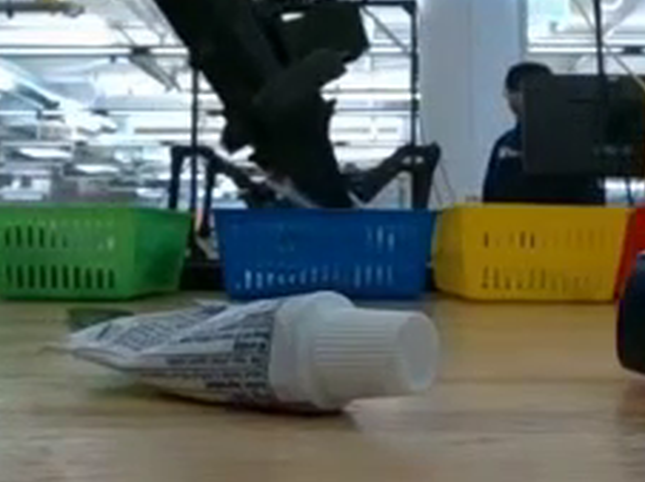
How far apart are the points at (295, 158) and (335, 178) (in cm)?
3.2
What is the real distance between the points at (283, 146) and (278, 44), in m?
0.070
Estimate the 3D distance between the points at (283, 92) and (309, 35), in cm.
9.0
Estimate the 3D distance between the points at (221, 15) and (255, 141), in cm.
9.2
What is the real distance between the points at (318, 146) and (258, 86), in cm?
9.0
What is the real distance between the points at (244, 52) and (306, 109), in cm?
5.6
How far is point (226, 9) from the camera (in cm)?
60.4
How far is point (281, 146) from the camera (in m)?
0.602
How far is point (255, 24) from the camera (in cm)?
61.1
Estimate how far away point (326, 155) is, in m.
0.618
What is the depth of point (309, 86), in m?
0.544
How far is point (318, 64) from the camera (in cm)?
54.8
